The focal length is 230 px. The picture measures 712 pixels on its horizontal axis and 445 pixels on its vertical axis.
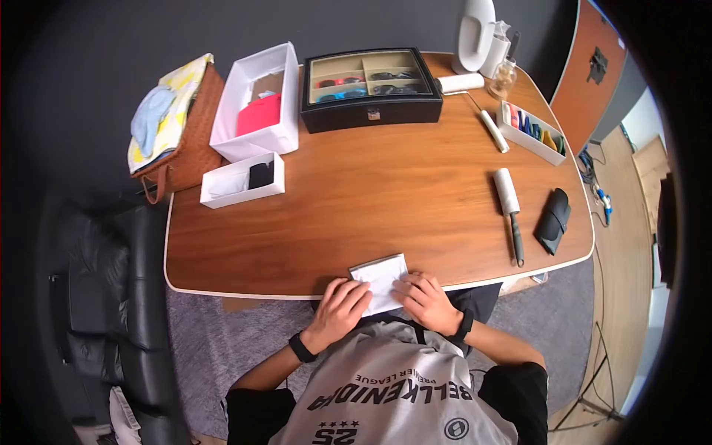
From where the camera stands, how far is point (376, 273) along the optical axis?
1.428 feet

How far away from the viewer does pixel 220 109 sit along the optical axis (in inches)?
20.29

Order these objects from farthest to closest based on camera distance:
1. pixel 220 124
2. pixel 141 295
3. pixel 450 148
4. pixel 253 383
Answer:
pixel 141 295 > pixel 220 124 > pixel 450 148 > pixel 253 383

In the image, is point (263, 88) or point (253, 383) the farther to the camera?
point (263, 88)

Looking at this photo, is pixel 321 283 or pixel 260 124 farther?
pixel 260 124

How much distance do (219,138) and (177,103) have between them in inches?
6.33

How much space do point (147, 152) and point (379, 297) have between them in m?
0.624

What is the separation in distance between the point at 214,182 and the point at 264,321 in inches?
34.85

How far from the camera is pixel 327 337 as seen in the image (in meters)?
0.388

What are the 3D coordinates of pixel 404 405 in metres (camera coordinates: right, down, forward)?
(0.097, 0.226, 0.220)

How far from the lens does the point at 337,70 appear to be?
56.3 cm

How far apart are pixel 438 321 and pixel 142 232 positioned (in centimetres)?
158.0

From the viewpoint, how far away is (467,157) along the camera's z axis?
44.7cm

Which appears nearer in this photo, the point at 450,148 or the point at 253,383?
the point at 253,383

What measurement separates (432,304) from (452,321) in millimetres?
58

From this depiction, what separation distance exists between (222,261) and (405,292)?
1.417 feet

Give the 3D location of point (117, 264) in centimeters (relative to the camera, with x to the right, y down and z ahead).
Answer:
(-133.7, 21.3, 95.6)

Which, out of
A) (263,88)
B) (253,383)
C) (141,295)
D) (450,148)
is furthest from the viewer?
(141,295)

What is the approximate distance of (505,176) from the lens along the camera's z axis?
383mm

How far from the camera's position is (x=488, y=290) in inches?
20.61

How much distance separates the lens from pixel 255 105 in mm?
559

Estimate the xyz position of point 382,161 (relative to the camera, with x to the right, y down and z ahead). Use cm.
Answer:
(12.1, -15.8, 49.4)

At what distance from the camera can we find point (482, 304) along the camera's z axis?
20.45 inches
